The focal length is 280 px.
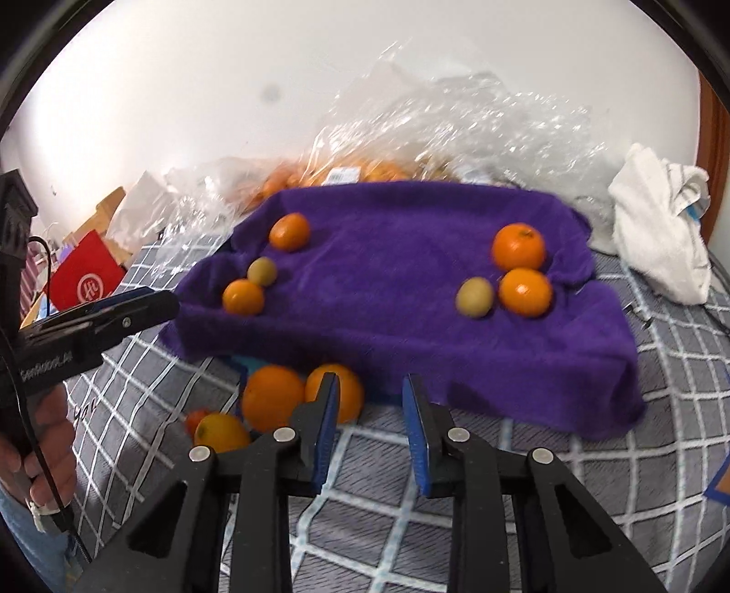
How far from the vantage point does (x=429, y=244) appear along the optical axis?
24.4 centimetres

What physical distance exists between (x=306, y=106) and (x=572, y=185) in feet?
1.39

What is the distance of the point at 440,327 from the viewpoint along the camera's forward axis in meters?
0.18

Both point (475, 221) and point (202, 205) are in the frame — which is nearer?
point (475, 221)

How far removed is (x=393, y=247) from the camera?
0.25m

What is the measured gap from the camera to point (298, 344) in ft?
0.51

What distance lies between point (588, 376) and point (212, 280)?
291 mm

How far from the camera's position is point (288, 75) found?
33.5cm

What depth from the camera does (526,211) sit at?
235 millimetres

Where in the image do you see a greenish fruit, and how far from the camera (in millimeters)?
(474, 297), 168 millimeters

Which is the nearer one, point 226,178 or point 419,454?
point 419,454

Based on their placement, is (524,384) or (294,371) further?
(294,371)

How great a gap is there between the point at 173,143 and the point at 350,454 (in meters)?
0.75

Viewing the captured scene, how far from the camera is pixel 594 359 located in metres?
0.11

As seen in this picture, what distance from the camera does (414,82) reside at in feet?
0.98

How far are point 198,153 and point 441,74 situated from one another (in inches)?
21.01

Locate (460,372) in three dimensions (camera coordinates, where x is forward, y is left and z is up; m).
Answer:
(0.131, -0.044, -0.031)

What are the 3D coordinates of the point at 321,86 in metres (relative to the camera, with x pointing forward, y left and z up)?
(0.341, 0.077, 0.359)
